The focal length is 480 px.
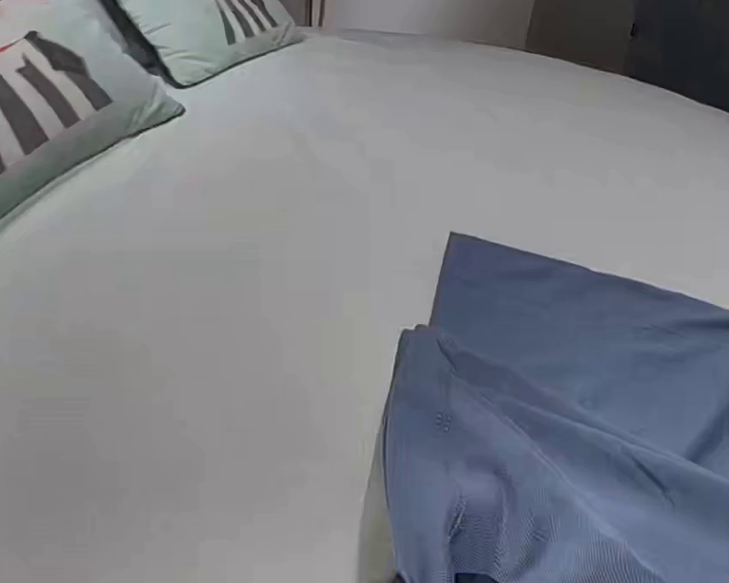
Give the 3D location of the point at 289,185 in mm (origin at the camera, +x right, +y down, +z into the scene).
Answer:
(-67, -95, 425)

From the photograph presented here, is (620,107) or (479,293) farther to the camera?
(620,107)

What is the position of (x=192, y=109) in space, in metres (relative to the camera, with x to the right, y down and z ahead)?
(-0.238, -0.252, 0.620)

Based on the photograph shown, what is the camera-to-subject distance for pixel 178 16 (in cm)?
70.6

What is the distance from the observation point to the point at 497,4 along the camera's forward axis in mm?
2228

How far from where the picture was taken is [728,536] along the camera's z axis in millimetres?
135

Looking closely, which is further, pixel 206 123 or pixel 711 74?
pixel 711 74

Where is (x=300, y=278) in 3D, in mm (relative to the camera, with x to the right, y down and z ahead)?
(-42, -9, 319)

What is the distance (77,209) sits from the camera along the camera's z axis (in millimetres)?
405

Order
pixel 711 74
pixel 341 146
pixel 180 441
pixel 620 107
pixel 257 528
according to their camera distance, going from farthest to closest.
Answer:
pixel 711 74
pixel 620 107
pixel 341 146
pixel 180 441
pixel 257 528

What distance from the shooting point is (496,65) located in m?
0.912

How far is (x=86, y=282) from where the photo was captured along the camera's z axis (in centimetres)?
32.1

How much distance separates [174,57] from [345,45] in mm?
407

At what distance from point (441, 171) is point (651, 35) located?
2.584 meters

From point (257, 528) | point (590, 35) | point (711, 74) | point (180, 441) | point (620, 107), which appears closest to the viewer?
point (257, 528)

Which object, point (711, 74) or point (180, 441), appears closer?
point (180, 441)

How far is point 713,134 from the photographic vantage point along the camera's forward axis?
752mm

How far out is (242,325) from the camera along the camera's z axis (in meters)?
0.284

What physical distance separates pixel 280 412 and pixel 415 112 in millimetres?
477

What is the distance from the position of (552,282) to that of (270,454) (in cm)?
20.0

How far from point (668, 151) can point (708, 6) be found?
7.752 feet

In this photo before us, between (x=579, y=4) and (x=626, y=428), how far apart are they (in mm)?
1884

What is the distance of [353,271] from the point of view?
326mm
